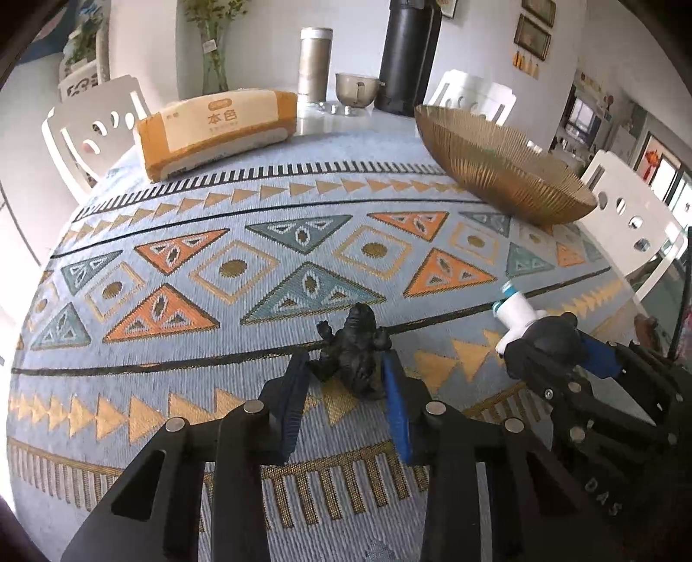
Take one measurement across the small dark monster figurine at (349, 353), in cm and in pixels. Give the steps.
Actual size ≈ 4.2 cm
Edge pixels: (345, 387), (357, 303)
Apparent size = √((357 − 345)² + (387 − 303)²) = 85 px
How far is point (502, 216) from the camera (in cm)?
25.1
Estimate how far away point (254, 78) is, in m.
0.647
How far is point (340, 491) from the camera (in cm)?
8.9
